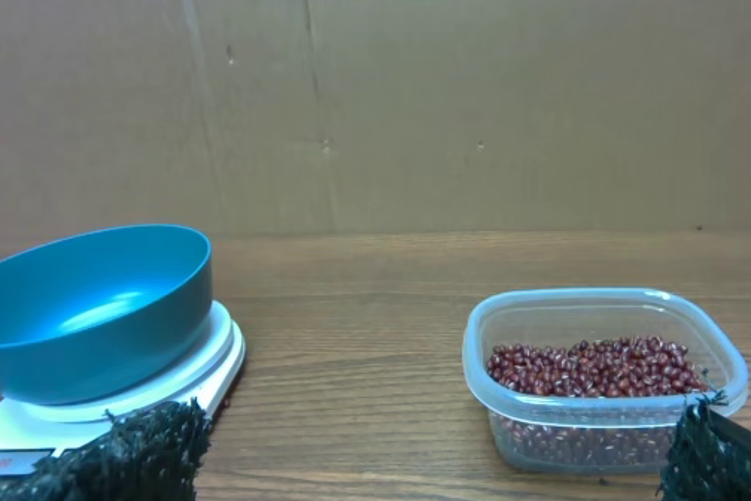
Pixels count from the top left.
**Within the frame, could more equal-width items be lined up side by side to the left of the blue bowl at column 90, row 307 than to its right?**
No.

**In a left-right mirrored copy of this photo, which side shows the blue bowl at column 90, row 307, left or right?**
Right.

